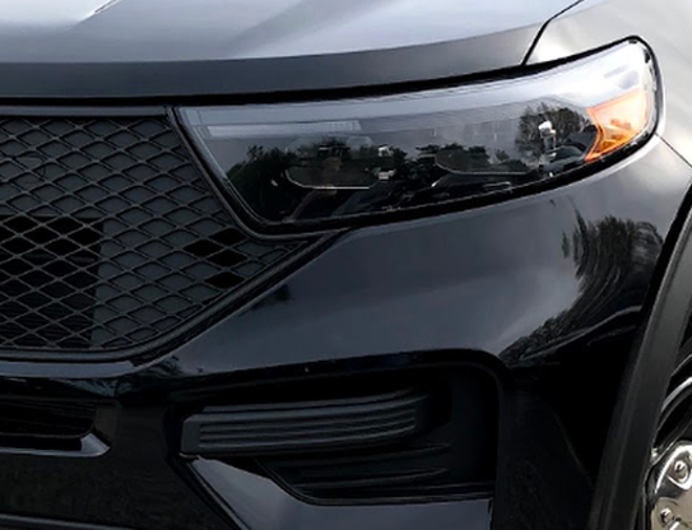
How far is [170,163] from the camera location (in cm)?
202

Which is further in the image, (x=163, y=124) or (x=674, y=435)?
(x=674, y=435)

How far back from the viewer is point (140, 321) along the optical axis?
2.00m

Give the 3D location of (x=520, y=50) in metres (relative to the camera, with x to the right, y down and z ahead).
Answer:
(0.22, -0.27, 2.11)

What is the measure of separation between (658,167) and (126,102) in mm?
685

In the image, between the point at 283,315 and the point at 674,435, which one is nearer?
the point at 283,315

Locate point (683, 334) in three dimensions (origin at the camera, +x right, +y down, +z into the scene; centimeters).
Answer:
(43, 9, 223)

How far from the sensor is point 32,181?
2027 millimetres

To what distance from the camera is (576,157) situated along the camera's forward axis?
211 centimetres

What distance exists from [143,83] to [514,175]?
0.46 meters

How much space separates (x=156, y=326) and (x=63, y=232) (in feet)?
0.53

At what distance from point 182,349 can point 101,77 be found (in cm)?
34

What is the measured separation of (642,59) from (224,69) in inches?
22.9

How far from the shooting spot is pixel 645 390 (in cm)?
214

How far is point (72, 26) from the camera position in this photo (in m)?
2.14

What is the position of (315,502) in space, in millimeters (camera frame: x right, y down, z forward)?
(-36, 275, 2014)

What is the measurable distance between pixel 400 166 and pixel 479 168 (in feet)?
0.31

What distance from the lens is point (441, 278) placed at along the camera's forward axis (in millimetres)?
1996

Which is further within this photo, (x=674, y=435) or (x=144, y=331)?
(x=674, y=435)

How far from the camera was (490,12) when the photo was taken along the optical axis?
86.1 inches

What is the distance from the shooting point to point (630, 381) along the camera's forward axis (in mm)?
2112
